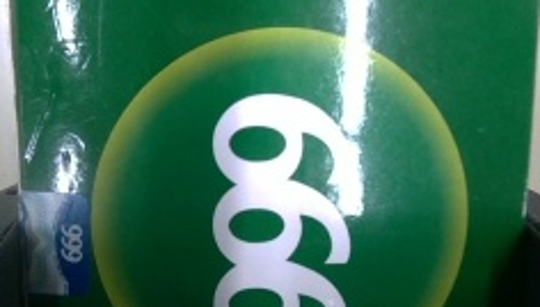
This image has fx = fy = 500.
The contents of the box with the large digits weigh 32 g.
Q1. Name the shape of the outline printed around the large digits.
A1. a circle

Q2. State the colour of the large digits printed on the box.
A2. white

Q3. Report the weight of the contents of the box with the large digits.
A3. The contents of the box weigh 32 g.

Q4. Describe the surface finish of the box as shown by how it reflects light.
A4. shiny and glossy

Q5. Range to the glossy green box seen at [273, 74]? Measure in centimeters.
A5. Roughly 7.0 centimeters.

